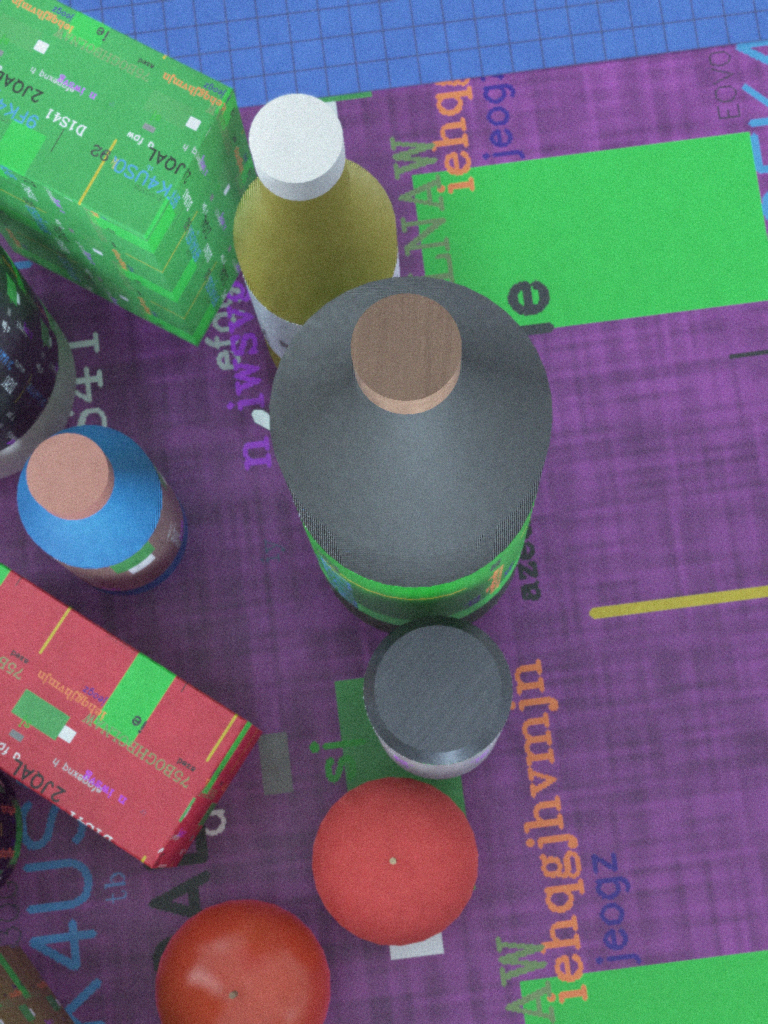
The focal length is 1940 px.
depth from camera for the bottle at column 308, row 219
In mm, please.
651

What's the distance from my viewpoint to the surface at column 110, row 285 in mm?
816

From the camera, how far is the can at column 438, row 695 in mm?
683

